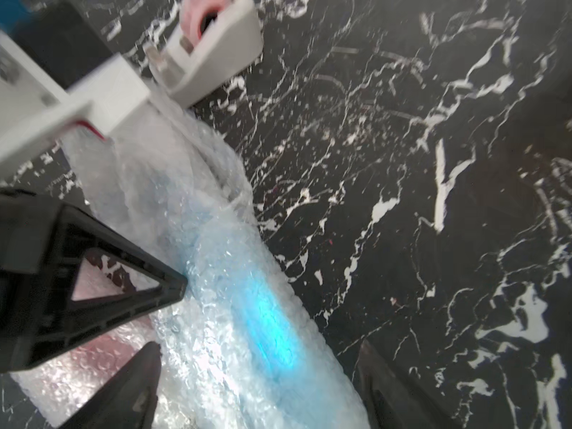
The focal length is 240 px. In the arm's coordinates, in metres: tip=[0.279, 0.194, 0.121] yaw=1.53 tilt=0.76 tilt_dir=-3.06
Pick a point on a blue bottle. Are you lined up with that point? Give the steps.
Blue bottle: pixel (273, 315)
Going straight down, the gripper lands at: (272, 333)
Gap right in the picture ≈ 0.001 m
Gap up in the picture ≈ 0.009 m
Picture right, in the arm's axes = (cos(yaw), sin(yaw)) = (cos(1.53), sin(1.53)) = (0.041, 0.999)
Picture up, in the arm's axes = (-sin(yaw), cos(yaw)) = (-0.999, 0.041)
Move = gap right × picture right + gap up × picture up = 0.001 × (0.041, 0.999) + 0.009 × (-0.999, 0.041) = (-0.009, 0.001) m
New position = tip + move = (0.279, 0.194) + (-0.009, 0.001) = (0.270, 0.195) m
Length of the move = √((-0.009)² + 0.001²) = 0.009 m
Lined up (within 0.02 m)? 0.009 < 0.02, so yes
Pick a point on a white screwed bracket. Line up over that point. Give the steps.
White screwed bracket: pixel (38, 107)
Going straight down, the gripper lands at: (272, 333)
Gap right in the picture ≈ -0.099 m
Gap up in the picture ≈ 0.094 m
Picture right, in the arm's axes = (cos(yaw), sin(yaw)) = (cos(1.53), sin(1.53)) = (0.041, 0.999)
Picture up, in the arm's axes = (-sin(yaw), cos(yaw)) = (-0.999, 0.041)
Move = gap right × picture right + gap up × picture up = -0.099 × (0.041, 0.999) + 0.094 × (-0.999, 0.041) = (-0.098, -0.095) m
New position = tip + move = (0.279, 0.194) + (-0.098, -0.095) = (0.181, 0.099) m
Length of the move = √((-0.098)² + (-0.095)²) = 0.136 m
Already lined up (within 0.02 m)? 0.136 ≥ 0.02, so no
